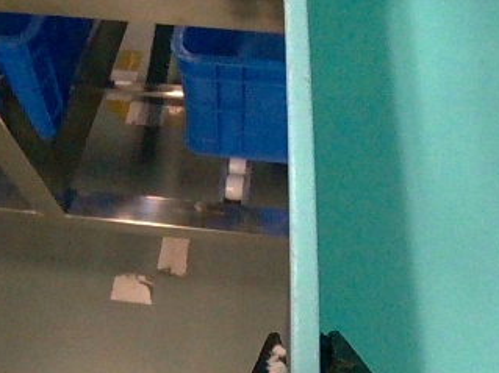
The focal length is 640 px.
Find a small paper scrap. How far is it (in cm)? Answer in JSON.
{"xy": [132, 289], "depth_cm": 112.7}
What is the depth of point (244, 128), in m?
0.781
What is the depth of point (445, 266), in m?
0.193
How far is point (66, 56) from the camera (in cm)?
78.6
